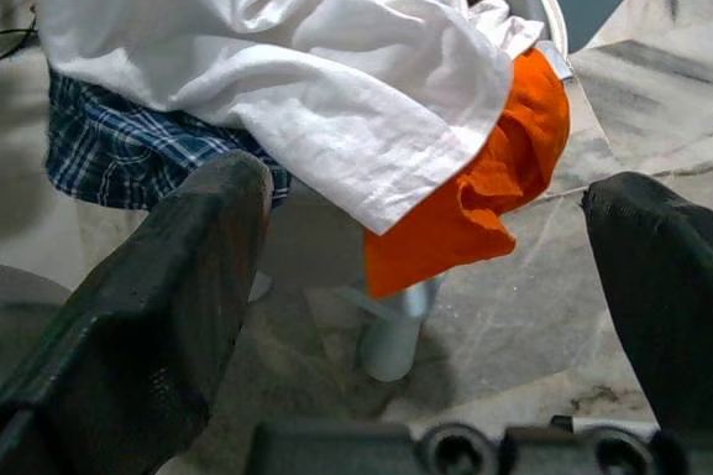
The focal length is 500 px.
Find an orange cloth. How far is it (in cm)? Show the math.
Pixel: (454, 229)
Edge pixels: (394, 292), (565, 95)
Size in pixels = sqrt((565 - 394)**2 + (292 - 95)**2) = 261 px
Actual size ~ 16.3 cm
Depth = focal length * actual size / size in pixels = 500 * 16.3 / 261 = 31.2 cm
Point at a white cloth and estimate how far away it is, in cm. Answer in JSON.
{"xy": [294, 16], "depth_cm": 26.2}
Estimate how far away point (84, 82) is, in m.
0.27
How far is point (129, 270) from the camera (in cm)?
6.2
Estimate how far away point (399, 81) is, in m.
0.26
